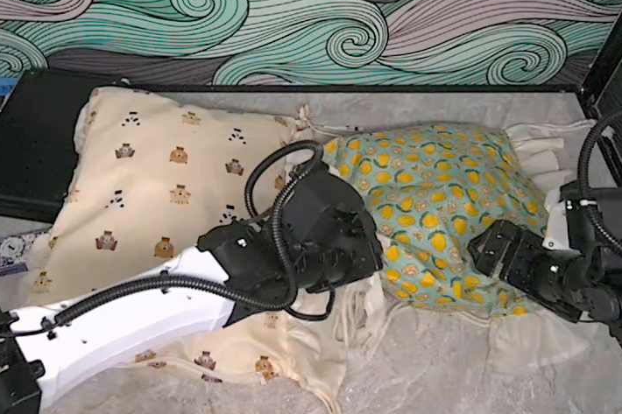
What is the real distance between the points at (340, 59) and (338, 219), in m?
0.690
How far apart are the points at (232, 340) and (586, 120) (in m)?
0.789
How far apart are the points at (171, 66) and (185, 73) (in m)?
0.030
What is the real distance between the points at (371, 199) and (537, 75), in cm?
54.5
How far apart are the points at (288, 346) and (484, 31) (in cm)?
69.0
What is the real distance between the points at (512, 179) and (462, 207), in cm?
13.1
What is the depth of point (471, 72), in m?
1.255
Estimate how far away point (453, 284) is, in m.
0.817
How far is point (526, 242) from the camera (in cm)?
71.4
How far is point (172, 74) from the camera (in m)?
1.252
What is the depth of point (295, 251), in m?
0.595
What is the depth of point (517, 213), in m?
0.933
